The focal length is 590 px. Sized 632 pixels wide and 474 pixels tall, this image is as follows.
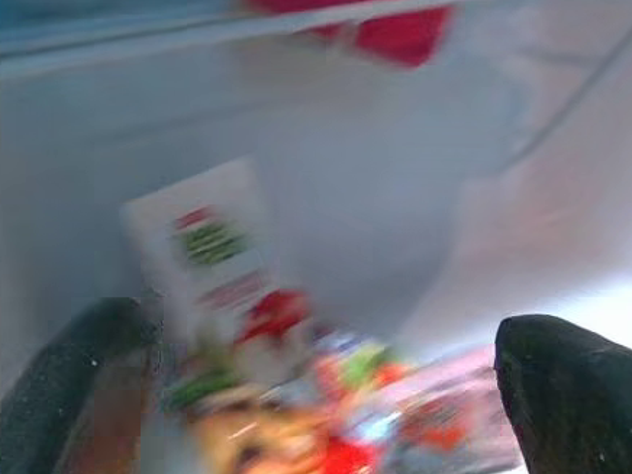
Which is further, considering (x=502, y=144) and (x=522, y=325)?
(x=502, y=144)

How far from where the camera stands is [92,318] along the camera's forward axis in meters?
0.082

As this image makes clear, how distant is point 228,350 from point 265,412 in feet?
0.165

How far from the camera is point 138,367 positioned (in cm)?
8.5

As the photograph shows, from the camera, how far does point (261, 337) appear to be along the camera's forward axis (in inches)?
11.81

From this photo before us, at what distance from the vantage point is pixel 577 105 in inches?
14.59

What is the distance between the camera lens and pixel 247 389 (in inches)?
11.25

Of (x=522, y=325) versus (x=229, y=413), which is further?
(x=229, y=413)

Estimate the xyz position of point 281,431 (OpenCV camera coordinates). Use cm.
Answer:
(-1.4, 8.1, 23.9)

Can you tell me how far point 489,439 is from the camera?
261mm

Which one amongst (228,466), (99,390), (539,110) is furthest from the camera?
(539,110)

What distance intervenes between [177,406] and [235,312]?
2.19 inches

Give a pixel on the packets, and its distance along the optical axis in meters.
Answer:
(309, 464), 0.226 meters

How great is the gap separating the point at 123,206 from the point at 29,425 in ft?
0.787

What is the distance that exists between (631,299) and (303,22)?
258 millimetres

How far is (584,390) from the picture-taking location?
0.073m

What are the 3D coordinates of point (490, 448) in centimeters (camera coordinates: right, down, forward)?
(7.8, 9.5, 26.2)

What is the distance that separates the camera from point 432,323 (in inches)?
14.20
